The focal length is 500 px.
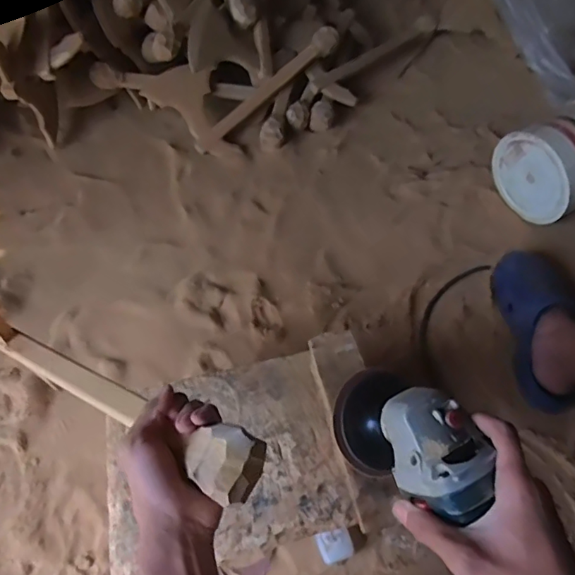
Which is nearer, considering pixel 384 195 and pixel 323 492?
pixel 323 492

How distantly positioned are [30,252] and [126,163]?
0.831 ft

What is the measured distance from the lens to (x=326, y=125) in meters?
1.06

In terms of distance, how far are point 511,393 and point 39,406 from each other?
0.73 metres

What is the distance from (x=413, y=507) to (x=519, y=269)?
548 mm

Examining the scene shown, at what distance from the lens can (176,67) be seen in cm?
95.1

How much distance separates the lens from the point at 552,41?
998 mm

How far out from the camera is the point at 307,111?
1.04 metres

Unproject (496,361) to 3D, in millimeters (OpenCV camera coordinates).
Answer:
(344, 122, 829)

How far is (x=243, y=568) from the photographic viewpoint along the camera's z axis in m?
0.67

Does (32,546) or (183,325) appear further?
(183,325)

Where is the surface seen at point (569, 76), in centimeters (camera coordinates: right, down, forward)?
(56.4, -42.3, 100.9)

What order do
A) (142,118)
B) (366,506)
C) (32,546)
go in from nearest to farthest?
1. (366,506)
2. (32,546)
3. (142,118)

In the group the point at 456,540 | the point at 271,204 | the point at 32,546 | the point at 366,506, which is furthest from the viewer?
the point at 271,204

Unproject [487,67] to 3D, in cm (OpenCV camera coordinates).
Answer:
(44.4, -49.0, 112.1)

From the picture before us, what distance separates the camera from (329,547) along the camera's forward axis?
2.147 feet

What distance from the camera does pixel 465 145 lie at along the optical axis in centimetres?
104.4

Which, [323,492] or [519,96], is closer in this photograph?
[323,492]

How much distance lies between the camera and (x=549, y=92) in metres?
1.04

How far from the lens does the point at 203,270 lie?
90.2cm

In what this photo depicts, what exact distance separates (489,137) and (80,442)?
3.103ft

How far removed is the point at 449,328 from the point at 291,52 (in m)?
0.66

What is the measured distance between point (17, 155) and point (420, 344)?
2.835 feet
